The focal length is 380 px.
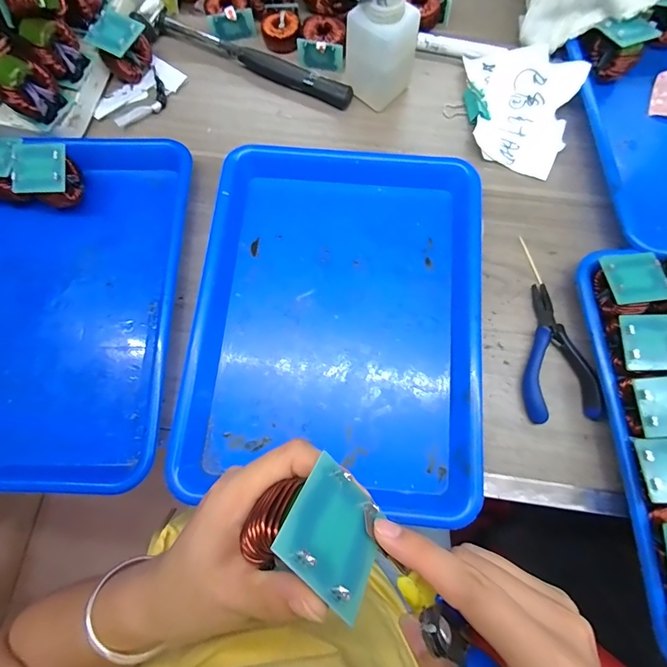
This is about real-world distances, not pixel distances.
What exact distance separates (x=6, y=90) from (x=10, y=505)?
113.7 cm

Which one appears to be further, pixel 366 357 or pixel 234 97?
pixel 234 97

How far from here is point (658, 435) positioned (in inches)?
10.88

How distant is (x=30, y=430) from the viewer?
1.118ft

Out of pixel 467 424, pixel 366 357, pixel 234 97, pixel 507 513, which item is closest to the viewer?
pixel 467 424

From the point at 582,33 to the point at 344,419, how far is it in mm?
482

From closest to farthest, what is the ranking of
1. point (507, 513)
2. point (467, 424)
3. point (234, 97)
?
1. point (467, 424)
2. point (234, 97)
3. point (507, 513)

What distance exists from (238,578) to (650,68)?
0.63 m

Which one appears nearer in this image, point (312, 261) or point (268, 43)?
point (312, 261)

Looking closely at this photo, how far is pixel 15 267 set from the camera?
38.4 cm

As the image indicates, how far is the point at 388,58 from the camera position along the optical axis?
36.9 cm

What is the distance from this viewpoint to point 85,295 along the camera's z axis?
37.4 cm

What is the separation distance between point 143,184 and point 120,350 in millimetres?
170

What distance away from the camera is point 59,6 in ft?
1.24

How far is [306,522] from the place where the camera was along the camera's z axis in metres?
0.14

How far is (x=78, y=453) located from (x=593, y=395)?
1.479 feet

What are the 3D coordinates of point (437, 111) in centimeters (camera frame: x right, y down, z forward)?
(11.8, -25.0, 42.4)

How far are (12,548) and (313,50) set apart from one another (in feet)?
4.54

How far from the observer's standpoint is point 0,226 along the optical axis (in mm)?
393

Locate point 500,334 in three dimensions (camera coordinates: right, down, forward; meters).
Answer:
(0.157, 0.001, 0.350)

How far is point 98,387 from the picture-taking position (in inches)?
13.69

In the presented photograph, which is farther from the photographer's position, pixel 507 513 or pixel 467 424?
pixel 507 513

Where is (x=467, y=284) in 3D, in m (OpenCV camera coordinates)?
(0.123, -0.044, 0.340)
